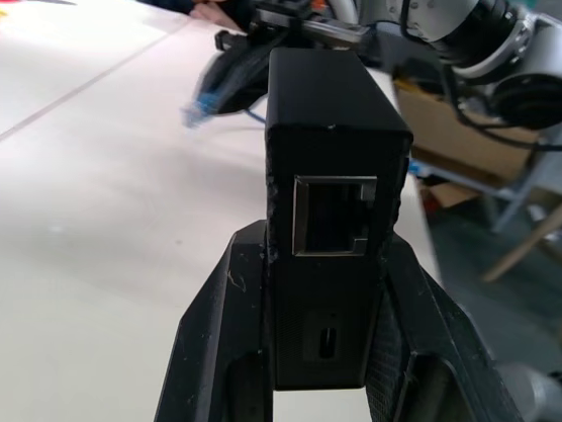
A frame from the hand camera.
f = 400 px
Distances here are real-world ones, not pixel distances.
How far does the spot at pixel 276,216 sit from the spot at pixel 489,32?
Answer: Around 30.8 centimeters.
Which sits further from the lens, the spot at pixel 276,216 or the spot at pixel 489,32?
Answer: the spot at pixel 489,32
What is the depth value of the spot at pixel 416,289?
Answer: 7.3 centimeters from the camera.
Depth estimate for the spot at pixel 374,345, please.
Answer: Close to 7.8 centimeters.
